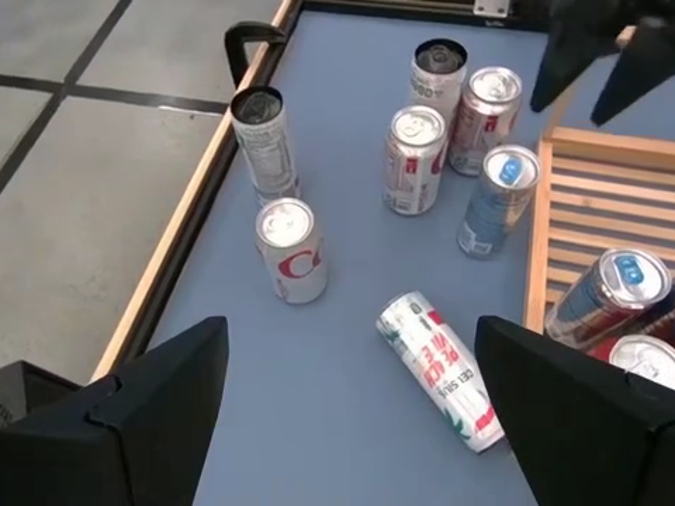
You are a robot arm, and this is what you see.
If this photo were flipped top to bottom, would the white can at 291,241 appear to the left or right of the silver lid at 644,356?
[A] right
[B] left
B
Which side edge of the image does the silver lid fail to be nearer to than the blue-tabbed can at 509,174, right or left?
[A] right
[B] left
B
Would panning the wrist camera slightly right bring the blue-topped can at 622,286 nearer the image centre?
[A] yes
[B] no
A
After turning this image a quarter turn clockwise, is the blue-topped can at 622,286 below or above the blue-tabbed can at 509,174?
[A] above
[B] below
B
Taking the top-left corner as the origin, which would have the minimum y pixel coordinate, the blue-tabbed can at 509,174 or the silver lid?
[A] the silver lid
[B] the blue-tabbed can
B
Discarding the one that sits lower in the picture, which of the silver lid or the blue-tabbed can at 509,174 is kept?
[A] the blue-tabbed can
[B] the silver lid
A
